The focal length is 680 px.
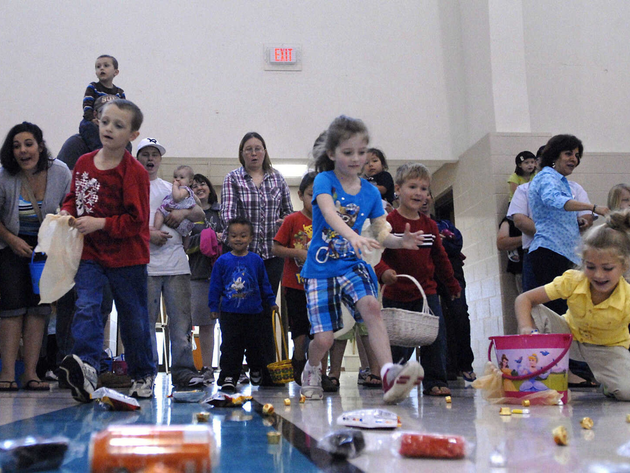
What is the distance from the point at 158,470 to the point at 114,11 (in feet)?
24.4

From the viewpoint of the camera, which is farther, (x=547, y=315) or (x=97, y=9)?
(x=97, y=9)

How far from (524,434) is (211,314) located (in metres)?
2.94

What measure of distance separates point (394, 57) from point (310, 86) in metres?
1.03

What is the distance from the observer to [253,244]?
4758 millimetres

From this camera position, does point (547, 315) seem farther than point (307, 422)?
Yes

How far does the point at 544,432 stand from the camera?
6.28ft

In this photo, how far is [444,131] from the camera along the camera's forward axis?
767 cm

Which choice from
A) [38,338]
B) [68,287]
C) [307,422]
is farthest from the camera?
[38,338]

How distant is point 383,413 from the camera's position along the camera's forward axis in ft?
6.59

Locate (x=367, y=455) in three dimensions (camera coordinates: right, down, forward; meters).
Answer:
(0.12, 0.48, 1.51)

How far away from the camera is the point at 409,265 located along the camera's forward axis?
3822 millimetres

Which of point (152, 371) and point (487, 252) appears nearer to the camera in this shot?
point (152, 371)

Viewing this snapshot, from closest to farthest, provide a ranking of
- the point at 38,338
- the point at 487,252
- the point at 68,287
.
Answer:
the point at 68,287
the point at 38,338
the point at 487,252

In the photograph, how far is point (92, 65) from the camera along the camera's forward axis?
756 cm

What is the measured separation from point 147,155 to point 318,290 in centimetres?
206

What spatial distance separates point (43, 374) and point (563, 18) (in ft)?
20.0

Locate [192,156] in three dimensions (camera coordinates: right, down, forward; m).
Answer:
(-1.33, -0.87, 7.45)

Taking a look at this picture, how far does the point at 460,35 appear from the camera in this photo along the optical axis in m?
7.80

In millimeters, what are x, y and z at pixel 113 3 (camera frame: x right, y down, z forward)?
(-2243, -2598, 7659)

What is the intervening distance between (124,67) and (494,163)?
13.4ft

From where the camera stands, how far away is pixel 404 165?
3873 mm

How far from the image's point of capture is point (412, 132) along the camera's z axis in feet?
25.1
